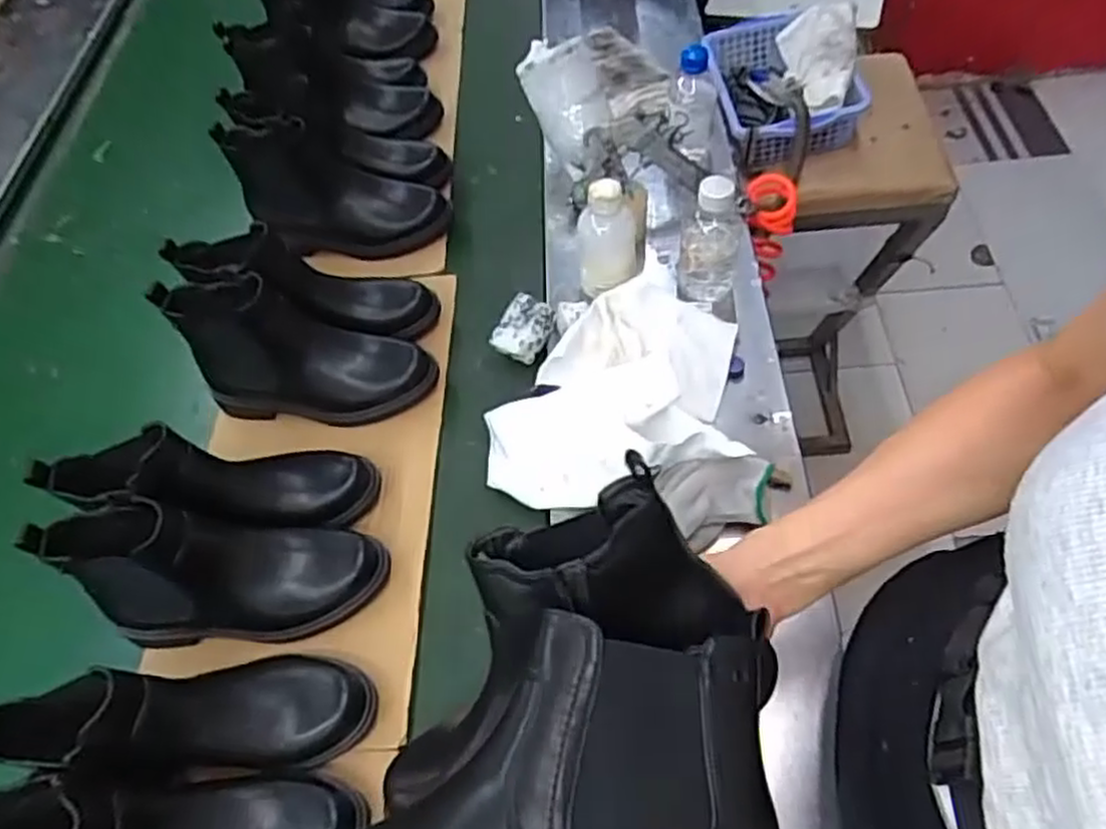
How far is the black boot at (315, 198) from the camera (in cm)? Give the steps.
Edges: (211, 130), (438, 238)
Physical size ~ 29.6 cm
Size in pixels = sqrt((438 - 211)**2 + (238 - 130)**2) = 251 px
Focal length ~ 750 px
Depth = focal length * physical size / size in pixels = 750 * 29.6 / 251 = 88.4 cm
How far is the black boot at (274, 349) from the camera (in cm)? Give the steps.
Edges: (149, 288), (415, 405)
Physical size ~ 29.5 cm
Size in pixels = sqrt((415 - 149)**2 + (405 - 288)**2) = 291 px
Depth = focal length * physical size / size in pixels = 750 * 29.5 / 291 = 76.0 cm
